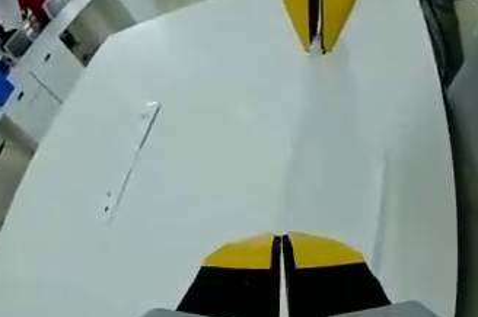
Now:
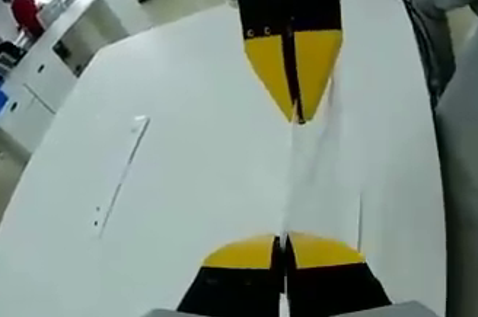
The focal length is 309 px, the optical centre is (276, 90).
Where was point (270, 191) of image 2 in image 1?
[282, 176]
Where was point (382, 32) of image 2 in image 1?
[393, 20]
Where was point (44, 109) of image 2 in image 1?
[51, 98]
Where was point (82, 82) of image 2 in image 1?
[90, 70]
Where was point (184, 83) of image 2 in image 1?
[194, 70]
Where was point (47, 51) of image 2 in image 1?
[53, 40]
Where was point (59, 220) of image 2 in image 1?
[67, 208]
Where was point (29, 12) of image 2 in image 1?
[36, 1]
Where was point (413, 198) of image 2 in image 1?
[424, 184]
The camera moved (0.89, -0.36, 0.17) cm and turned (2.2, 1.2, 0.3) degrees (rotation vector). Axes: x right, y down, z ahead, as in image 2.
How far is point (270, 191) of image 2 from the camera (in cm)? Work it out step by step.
Match in image 1: (282, 176)
Lens distortion: small
Without the rotation = (282, 176) rotated by (-2.2, -1.2, -0.3) degrees = (276, 189)
Shift in x = 276 − 270 = 6 px, too small to triangulate
Depth ≈ 42.4 cm
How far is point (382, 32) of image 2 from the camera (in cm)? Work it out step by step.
Match in image 1: (393, 20)
Lens distortion: too large to triangulate
Depth ≈ 56.1 cm
